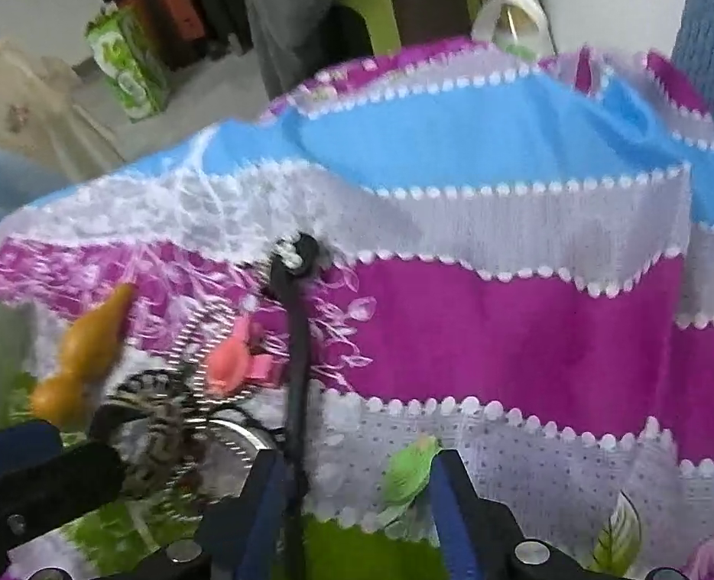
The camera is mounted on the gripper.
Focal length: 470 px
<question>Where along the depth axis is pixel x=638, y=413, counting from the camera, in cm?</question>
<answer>14.0cm</answer>
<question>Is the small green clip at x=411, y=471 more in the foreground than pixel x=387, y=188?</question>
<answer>yes</answer>
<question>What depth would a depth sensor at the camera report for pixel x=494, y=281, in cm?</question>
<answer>19.0cm</answer>
